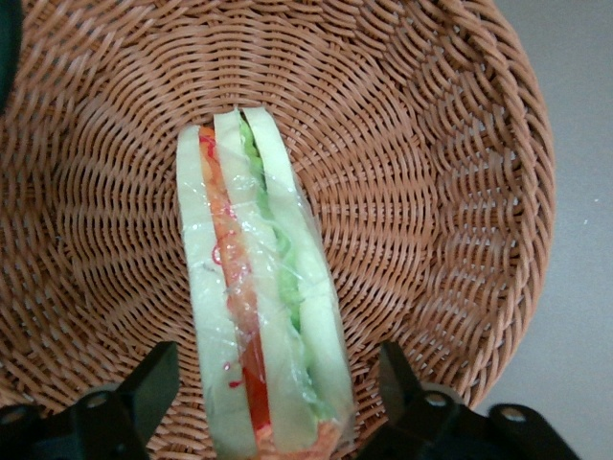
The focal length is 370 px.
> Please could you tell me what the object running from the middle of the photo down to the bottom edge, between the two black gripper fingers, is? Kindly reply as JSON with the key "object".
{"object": "sandwich in clear plastic wrap"}
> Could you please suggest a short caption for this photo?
Wrapped sandwich in a wicker basket
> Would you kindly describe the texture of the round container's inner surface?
It has a woven texture, with thin brown strands interlaced in rings around the center.
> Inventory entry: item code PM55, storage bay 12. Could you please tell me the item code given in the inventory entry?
The item code in the inventory entry is PM55.
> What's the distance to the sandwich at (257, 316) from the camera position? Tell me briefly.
In this image, the depth of the sandwich at (257, 316) is roughly 11.9cm.
